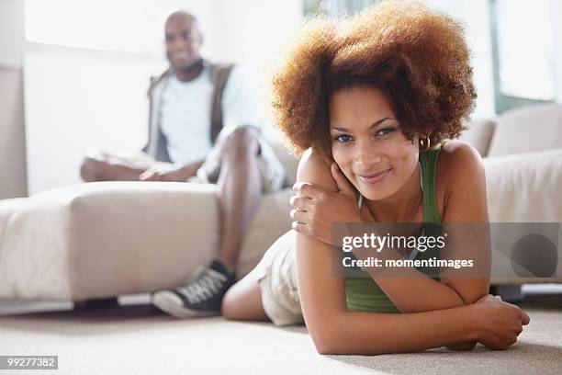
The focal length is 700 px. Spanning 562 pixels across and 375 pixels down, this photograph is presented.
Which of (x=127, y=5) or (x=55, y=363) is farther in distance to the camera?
(x=127, y=5)

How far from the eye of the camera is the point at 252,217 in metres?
2.44

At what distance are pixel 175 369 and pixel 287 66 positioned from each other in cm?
57

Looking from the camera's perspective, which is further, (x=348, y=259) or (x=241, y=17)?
(x=241, y=17)

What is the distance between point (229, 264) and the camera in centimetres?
229

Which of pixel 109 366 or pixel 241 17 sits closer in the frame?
pixel 109 366

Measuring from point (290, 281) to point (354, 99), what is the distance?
65 cm

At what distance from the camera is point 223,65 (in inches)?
112

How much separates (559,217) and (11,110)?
9.07 ft

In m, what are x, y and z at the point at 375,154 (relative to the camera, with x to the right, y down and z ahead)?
(0.16, -0.06, 1.19)

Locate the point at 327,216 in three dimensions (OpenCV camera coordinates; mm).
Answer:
(82, 51, 1251)

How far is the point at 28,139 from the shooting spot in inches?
140

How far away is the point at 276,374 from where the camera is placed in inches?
44.1

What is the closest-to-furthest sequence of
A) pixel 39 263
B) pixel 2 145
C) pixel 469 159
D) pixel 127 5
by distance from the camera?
1. pixel 469 159
2. pixel 39 263
3. pixel 2 145
4. pixel 127 5

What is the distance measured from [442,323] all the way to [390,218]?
0.27 m

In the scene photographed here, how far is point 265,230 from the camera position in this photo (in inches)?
97.0

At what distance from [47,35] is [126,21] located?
514 millimetres

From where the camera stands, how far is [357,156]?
1.20 metres

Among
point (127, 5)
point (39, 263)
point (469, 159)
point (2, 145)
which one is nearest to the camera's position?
point (469, 159)

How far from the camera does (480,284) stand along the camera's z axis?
1.23 m

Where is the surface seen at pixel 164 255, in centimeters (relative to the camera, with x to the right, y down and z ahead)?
(-38, 22, 228)

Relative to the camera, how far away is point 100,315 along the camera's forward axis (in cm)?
239

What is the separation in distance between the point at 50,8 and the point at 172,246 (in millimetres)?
2135
